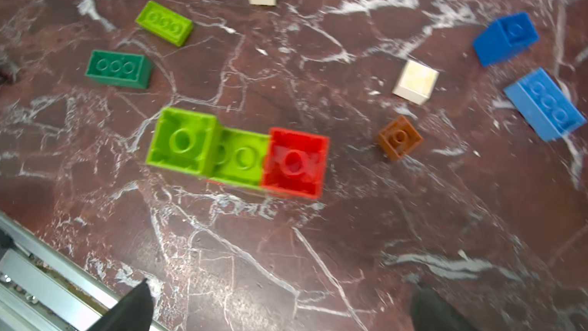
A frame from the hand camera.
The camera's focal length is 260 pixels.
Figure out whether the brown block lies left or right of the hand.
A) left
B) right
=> B) right
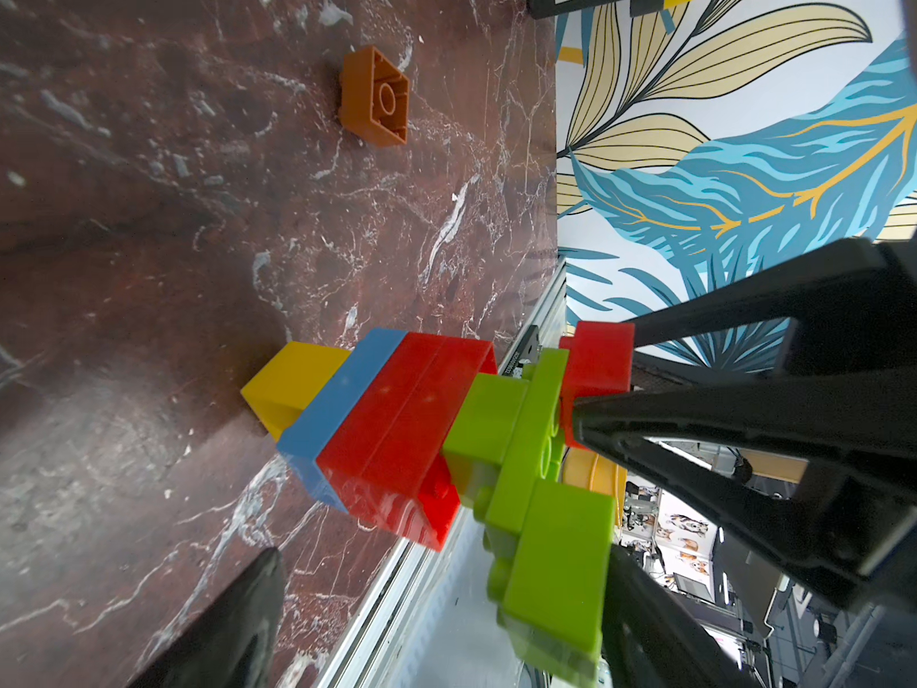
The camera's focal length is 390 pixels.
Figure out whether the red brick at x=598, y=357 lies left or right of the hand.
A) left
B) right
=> B) right
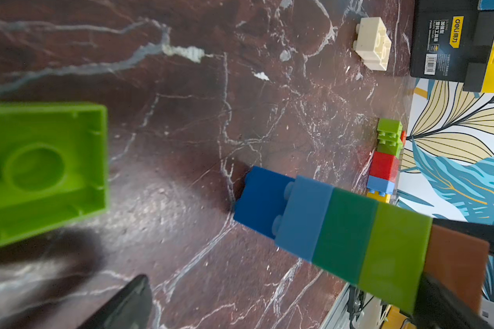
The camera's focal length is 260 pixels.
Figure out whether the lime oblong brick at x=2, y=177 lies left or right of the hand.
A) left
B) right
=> A) left
